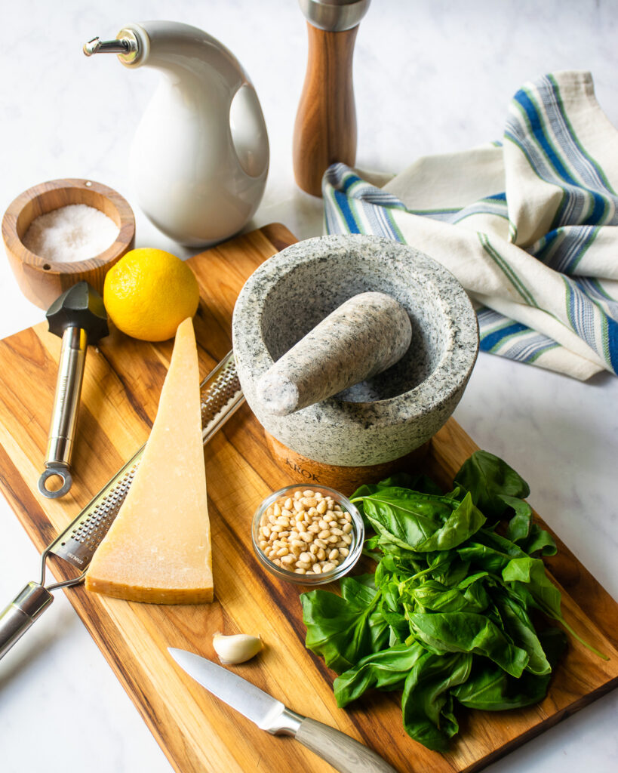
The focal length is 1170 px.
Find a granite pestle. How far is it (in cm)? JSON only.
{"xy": [337, 354], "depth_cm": 69.2}
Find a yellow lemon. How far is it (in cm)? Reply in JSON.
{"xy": [150, 294], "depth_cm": 82.0}
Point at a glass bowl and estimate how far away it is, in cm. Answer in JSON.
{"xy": [302, 534], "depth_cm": 74.4}
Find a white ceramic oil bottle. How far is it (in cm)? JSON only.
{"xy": [193, 132], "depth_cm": 85.2}
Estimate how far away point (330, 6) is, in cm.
84.7
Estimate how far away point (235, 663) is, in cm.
72.3
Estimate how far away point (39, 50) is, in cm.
110.2
